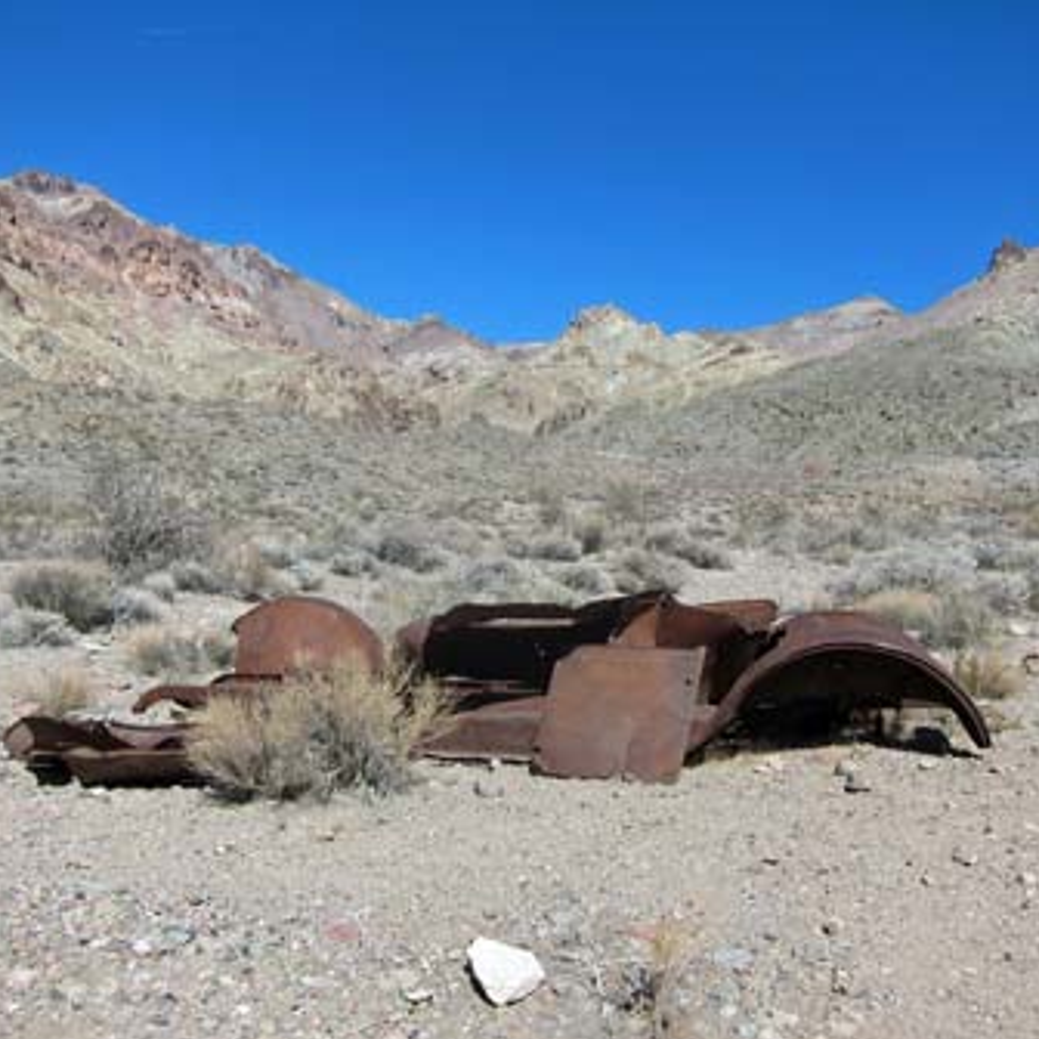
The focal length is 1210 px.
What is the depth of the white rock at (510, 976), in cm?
352.7
